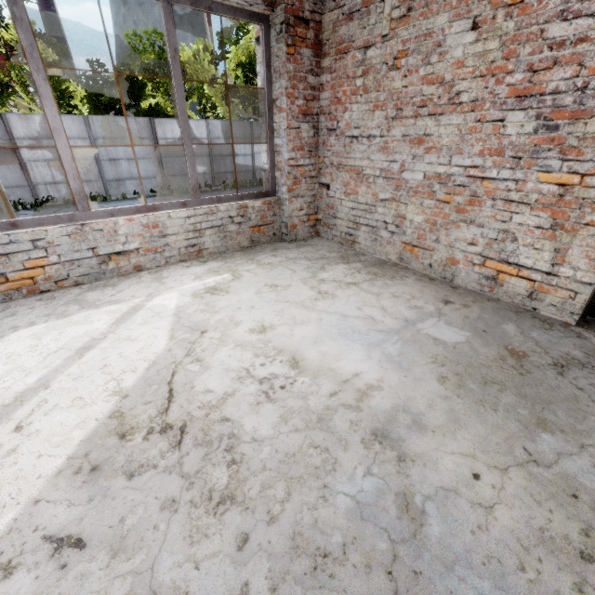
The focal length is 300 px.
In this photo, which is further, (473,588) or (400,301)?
(400,301)

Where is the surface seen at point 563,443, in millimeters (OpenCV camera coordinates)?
(1489, 819, 1663)

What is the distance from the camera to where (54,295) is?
3297 mm

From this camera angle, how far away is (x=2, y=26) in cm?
1375

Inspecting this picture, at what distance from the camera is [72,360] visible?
7.61 ft

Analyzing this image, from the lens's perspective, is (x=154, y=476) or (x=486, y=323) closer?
(x=154, y=476)

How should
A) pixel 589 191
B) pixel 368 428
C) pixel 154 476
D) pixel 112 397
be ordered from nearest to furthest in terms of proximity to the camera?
pixel 154 476
pixel 368 428
pixel 112 397
pixel 589 191

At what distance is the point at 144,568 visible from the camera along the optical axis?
119cm

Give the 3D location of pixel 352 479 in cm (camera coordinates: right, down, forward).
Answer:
(28, 91, 150)

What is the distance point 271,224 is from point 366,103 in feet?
6.89

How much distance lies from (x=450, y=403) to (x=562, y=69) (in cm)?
271

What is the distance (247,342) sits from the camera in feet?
8.23

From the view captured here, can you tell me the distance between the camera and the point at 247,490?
145 centimetres

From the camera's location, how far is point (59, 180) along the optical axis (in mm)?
14094

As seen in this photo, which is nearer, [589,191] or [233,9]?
[589,191]

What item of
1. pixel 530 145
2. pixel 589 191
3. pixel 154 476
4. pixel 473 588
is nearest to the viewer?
pixel 473 588

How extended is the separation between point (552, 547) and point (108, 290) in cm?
403

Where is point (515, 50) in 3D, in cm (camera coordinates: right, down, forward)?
(183, -207, 250)

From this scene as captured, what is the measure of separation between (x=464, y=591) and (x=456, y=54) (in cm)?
392

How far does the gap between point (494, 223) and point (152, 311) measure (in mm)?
3541

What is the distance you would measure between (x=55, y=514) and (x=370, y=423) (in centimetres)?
162

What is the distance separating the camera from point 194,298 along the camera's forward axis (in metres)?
3.20

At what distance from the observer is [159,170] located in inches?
648
